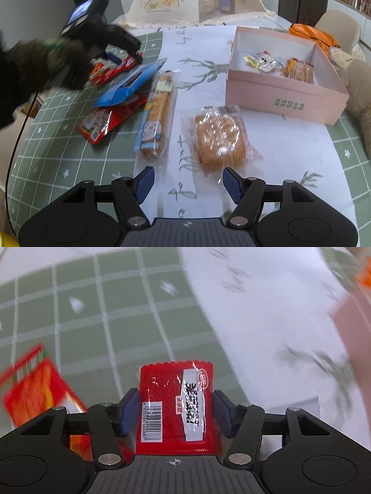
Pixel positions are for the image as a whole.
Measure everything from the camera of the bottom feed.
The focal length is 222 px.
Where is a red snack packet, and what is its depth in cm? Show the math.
Position in the image: (171, 392)
Edge pixels: (140, 408), (212, 407)
Span in the image = √((212 − 140)² + (408 − 407)²) = 72 px
Real span ≈ 4.1 cm
Distance from the camera = focal length × real span ÷ span in the image = 222 × 4.1 ÷ 72 = 12.6 cm
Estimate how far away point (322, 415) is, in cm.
17.3
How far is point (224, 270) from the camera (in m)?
0.26
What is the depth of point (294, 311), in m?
0.24
